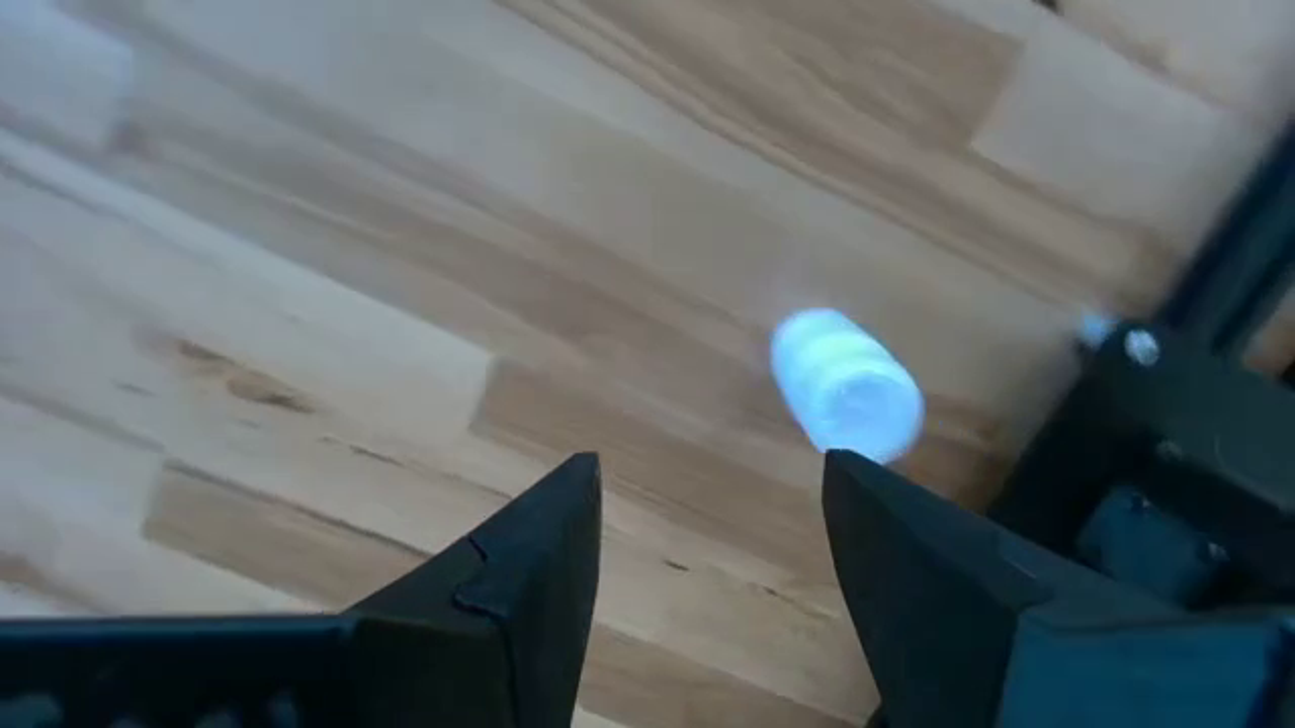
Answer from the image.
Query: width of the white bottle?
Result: Approximately 32 millimeters.
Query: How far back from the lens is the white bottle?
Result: Approximately 177 millimeters.
